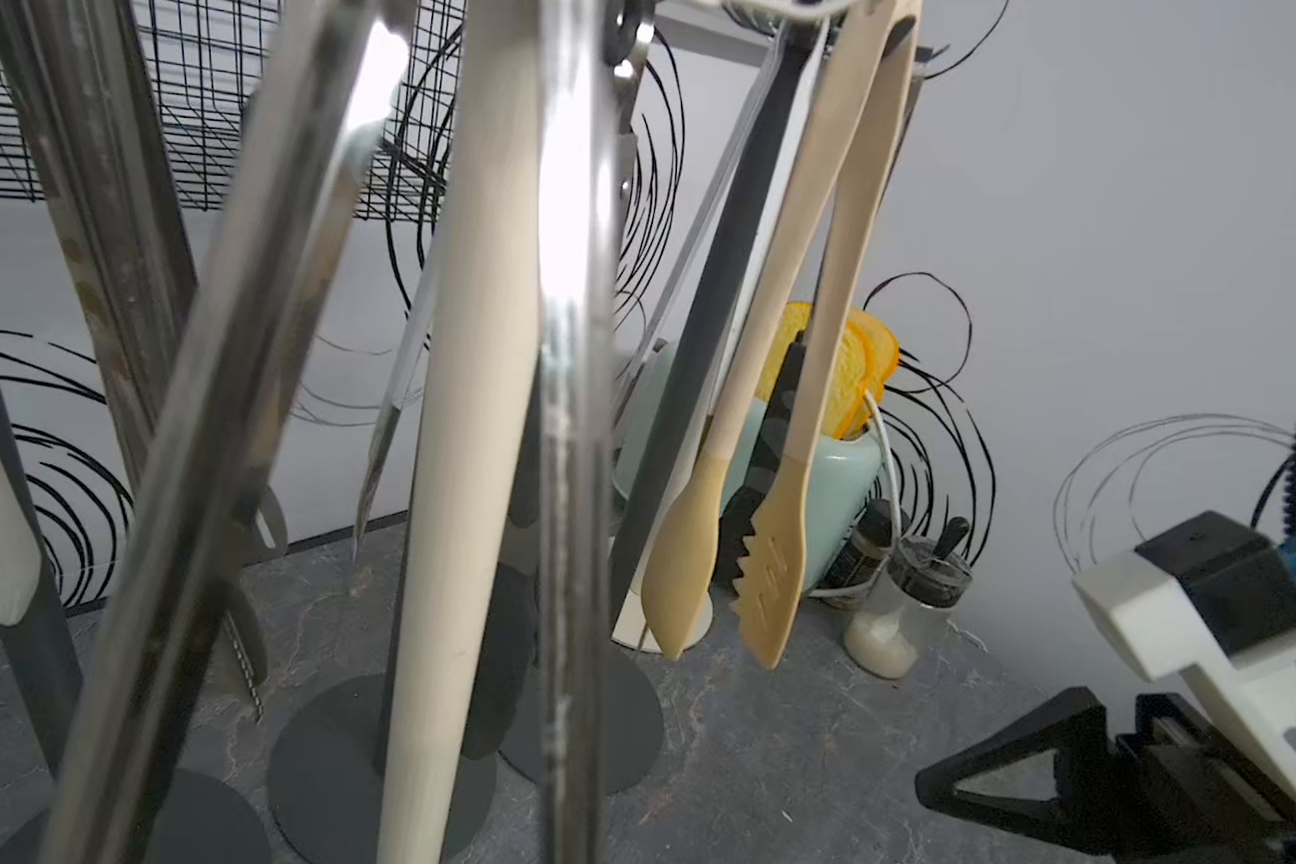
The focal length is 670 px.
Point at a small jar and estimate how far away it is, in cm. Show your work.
Position in the image: (891, 630)
Opposite edges: (869, 670), (940, 555)
Span in pixels = sqrt((940 - 869)^2 + (670 - 555)^2) = 135 px
Real span ≈ 11.8 cm
Distance from the camera = focal length * real span / span in pixels = 670 * 11.8 / 135 = 58.6 cm
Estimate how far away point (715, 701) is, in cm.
54.2
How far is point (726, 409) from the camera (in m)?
0.290
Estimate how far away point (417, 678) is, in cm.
15.3
